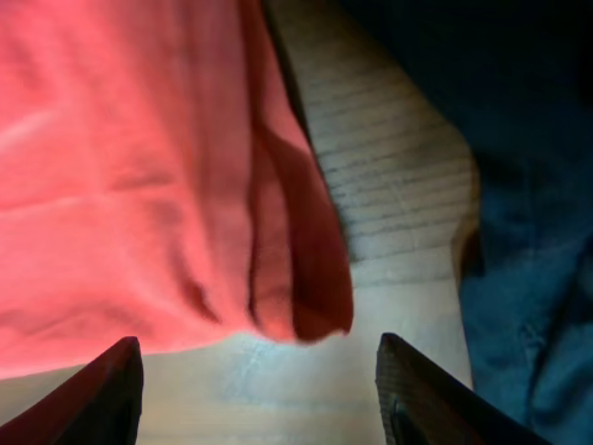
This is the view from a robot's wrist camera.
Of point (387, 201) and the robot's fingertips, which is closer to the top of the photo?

point (387, 201)

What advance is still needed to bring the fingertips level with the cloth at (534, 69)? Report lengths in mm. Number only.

21

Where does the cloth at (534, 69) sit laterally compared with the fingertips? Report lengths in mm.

right 61

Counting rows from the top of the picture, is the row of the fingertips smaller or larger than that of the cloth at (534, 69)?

larger

